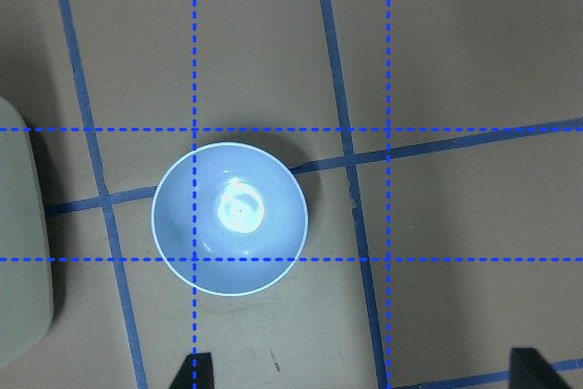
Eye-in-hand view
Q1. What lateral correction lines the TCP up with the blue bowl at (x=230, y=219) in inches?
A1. Left 4.1 in

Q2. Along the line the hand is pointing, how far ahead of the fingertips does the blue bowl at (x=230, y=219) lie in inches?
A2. 12.4 in

